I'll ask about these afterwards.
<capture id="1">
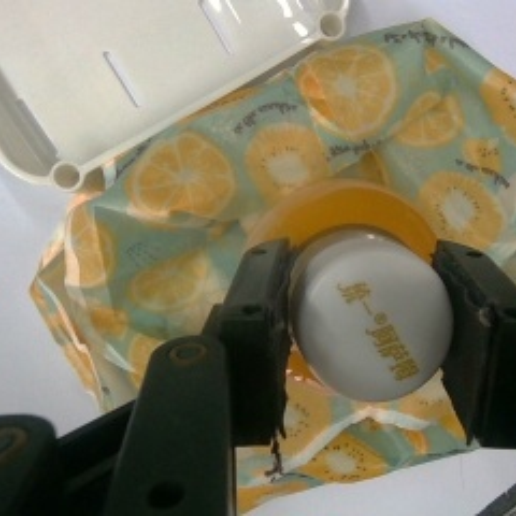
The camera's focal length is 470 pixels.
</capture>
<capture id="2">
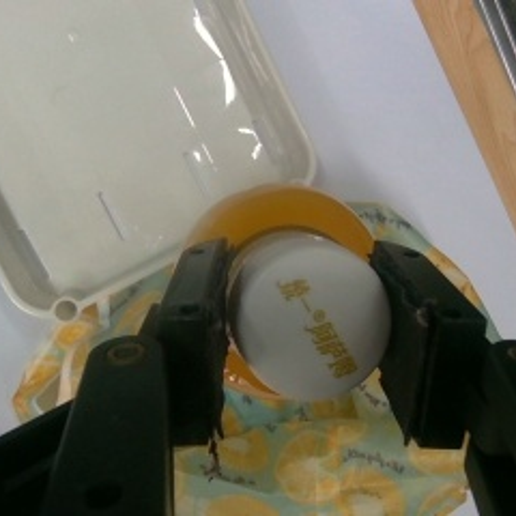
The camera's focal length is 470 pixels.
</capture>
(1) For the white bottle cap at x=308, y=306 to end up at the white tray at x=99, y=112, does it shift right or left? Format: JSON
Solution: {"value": "left"}
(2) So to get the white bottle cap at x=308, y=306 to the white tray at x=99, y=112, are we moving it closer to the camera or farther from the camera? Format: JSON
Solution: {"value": "farther"}
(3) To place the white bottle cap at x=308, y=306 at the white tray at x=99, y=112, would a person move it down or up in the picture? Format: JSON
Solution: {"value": "up"}
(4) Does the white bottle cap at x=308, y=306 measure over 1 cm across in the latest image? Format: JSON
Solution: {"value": true}
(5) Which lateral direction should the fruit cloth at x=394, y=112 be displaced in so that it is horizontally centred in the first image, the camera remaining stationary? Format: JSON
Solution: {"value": "left"}
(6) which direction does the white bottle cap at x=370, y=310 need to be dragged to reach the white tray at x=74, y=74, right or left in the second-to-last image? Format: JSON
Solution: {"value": "left"}
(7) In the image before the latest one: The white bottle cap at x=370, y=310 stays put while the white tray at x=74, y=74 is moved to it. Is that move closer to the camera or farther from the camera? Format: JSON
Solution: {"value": "closer"}
